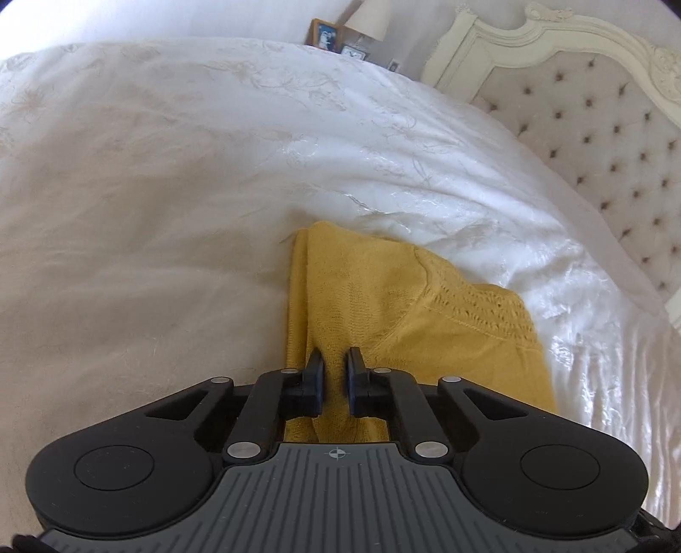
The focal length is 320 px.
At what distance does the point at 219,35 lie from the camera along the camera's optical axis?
91.0 cm

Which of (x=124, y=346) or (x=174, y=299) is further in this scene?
(x=174, y=299)

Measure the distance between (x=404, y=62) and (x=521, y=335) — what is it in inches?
60.98

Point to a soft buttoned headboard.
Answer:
(596, 140)

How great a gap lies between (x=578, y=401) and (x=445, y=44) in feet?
4.709

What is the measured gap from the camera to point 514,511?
3.8 centimetres

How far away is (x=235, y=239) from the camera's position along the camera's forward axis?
0.186 meters

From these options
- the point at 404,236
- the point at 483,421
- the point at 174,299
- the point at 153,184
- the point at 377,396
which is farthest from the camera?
the point at 404,236

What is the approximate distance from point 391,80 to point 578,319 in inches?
25.40

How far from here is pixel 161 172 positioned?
7.47 inches

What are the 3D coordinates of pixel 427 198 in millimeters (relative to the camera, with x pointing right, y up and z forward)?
(95, 86, 333)

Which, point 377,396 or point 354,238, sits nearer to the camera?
point 377,396

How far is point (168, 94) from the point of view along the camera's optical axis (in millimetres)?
252

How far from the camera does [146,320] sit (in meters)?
0.129

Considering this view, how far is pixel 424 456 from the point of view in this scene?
0.187ft

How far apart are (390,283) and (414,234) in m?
0.118

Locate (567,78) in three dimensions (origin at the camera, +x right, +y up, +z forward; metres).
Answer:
(0.906, 0.794, 0.828)

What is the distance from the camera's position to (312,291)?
0.535 ft
